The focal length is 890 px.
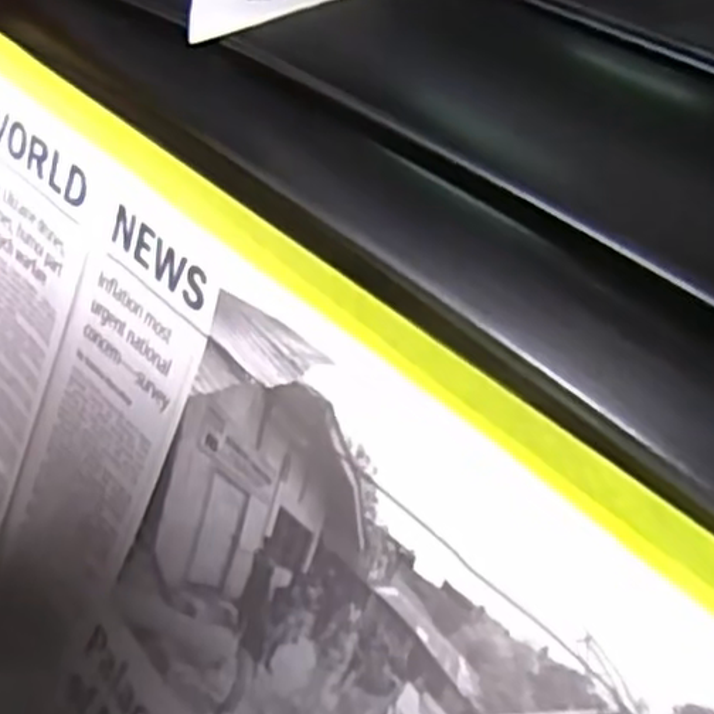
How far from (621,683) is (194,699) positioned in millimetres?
162

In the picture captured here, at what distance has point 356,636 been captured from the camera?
0.971 feet

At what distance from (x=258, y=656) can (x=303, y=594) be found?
31 millimetres

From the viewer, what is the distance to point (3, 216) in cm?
38.2

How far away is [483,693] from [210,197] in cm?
17.3

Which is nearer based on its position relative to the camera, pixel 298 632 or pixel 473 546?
pixel 473 546

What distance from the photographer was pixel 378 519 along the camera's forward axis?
0.28 meters

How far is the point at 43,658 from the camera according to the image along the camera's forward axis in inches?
15.54

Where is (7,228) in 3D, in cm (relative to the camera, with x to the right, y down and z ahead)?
(-15.3, -5.6, 38.2)

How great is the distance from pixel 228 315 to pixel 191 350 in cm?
2.6

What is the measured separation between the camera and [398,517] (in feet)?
0.92

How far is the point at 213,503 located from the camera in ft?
1.08

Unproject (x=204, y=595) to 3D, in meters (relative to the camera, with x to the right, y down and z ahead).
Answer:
(-0.056, 0.085, 0.337)

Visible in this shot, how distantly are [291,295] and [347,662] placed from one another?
117 millimetres

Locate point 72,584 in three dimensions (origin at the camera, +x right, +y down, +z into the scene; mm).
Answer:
(-118, 93, 383)

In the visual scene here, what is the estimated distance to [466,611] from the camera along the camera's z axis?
27.1 centimetres

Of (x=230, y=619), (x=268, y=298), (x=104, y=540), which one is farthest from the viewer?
(x=104, y=540)

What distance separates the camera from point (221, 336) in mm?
313

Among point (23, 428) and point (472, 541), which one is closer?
point (472, 541)

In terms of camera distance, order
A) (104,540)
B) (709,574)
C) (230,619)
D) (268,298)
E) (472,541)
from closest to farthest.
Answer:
(709,574) → (472,541) → (268,298) → (230,619) → (104,540)

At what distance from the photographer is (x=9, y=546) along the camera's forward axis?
0.41 m

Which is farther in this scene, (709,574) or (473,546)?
(473,546)

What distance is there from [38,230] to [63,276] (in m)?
0.02
